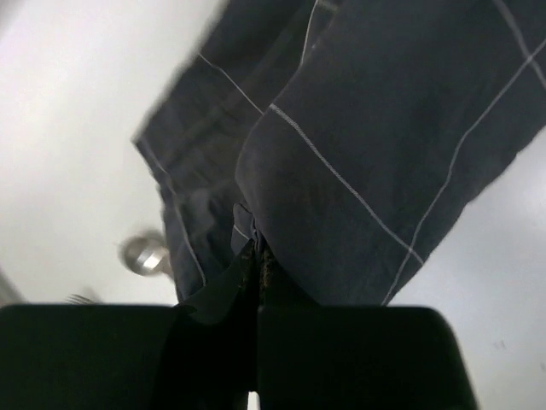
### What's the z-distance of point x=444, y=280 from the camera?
About 30.7 cm.

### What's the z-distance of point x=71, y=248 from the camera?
About 38.4 cm.

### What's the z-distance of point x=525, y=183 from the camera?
About 28.2 cm.

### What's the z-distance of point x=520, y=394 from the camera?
About 30.7 cm.

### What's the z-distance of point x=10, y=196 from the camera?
About 39.3 cm.

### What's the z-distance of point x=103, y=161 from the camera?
About 36.2 cm.

